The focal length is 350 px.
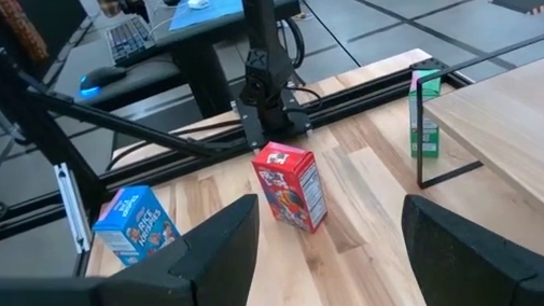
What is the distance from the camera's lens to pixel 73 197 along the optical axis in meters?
0.62

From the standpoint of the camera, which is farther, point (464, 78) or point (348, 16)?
point (348, 16)

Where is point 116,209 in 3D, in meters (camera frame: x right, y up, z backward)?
(-0.196, -0.072, -0.459)

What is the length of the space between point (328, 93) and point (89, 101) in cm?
62.4

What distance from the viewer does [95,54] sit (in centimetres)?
127.8

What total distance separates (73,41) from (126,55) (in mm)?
4107

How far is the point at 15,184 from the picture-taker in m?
2.59

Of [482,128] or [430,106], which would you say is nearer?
[482,128]

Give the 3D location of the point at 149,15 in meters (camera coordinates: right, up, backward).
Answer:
(-0.405, 0.457, -1.185)

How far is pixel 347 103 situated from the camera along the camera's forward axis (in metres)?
0.72

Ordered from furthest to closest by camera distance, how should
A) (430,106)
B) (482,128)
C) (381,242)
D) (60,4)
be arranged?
1. (60,4)
2. (381,242)
3. (430,106)
4. (482,128)

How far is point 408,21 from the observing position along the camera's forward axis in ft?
10.50

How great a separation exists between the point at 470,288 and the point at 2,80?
65.0 cm

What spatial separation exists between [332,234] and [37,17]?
4.65 metres

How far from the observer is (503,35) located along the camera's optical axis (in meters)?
2.60

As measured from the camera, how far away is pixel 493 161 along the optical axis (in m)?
0.32

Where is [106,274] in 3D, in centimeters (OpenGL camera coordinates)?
(-25.1, -18.5, -54.9)

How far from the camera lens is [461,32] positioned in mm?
2779

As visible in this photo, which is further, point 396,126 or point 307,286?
point 396,126

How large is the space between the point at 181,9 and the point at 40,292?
4.040 feet

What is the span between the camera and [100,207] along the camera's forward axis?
2.249ft

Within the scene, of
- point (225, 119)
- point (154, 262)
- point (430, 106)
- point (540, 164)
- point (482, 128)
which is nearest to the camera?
point (154, 262)

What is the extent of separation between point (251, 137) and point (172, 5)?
76.2 cm
